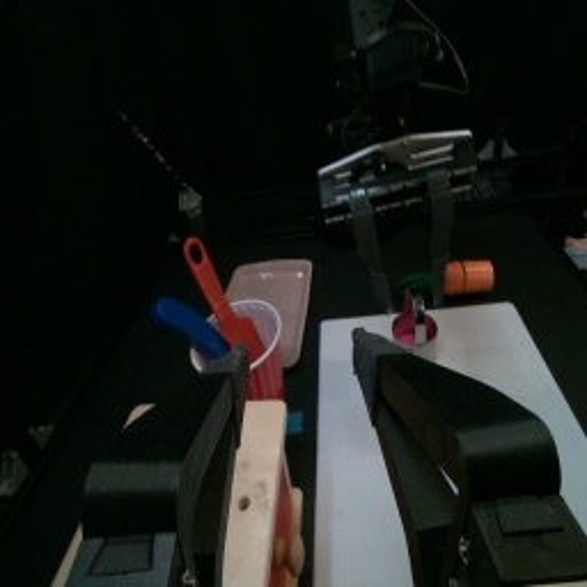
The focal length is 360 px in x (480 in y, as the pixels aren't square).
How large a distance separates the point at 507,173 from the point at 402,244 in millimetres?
319

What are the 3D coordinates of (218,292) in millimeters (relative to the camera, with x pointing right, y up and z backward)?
(-85, 2, -405)

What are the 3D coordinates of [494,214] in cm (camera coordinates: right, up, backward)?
(38.9, 11.6, -69.0)

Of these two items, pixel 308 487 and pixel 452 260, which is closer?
pixel 308 487

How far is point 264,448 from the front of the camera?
0.932 feet

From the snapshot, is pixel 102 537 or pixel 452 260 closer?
pixel 102 537

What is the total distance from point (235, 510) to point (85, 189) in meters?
0.51

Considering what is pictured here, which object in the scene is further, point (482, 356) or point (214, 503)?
point (482, 356)

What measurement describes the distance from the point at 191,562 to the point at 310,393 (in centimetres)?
39.0

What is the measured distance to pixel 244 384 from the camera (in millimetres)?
137

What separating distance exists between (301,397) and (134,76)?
0.59m

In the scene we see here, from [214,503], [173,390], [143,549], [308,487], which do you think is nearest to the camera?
[143,549]

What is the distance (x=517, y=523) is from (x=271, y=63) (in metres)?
0.80

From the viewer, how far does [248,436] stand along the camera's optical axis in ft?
0.96

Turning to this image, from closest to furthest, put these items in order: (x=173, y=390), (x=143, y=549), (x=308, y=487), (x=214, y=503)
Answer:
1. (x=143, y=549)
2. (x=214, y=503)
3. (x=308, y=487)
4. (x=173, y=390)

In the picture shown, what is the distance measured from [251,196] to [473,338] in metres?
0.58

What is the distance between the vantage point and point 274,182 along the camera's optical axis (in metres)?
0.87

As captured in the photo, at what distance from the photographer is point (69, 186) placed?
1.798 feet

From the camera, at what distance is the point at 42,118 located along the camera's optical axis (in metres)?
0.51

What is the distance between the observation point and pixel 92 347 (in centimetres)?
58.5

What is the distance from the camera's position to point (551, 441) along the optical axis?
0.243ft

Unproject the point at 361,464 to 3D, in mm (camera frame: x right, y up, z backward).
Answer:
(72, -138, -386)

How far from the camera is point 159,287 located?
0.71 metres
